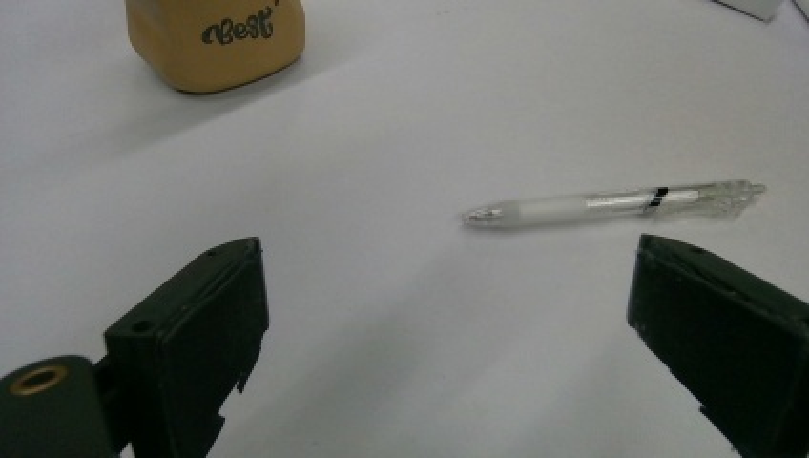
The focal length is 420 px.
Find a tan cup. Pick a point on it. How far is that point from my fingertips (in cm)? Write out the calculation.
Where the fingertips would meet: at (440, 256), depth ≈ 11.4 cm
Tan cup: at (214, 42), depth ≈ 18.9 cm
Ahead = object depth - fingertip depth = 18.9 - 11.4 = 7.5 cm
Right of the fingertips ≈ -9.7 cm
Down from the fingertips ≈ -9.3 cm
Straight-line distance = √(ahead² + right² + down²) = √(7.5² + (-9.7)² + (-9.3)²) = 15.4 cm
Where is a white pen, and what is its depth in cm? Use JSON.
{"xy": [712, 199], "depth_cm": 20.1}
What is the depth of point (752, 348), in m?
0.065
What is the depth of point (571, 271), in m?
0.174
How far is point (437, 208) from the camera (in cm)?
18.6
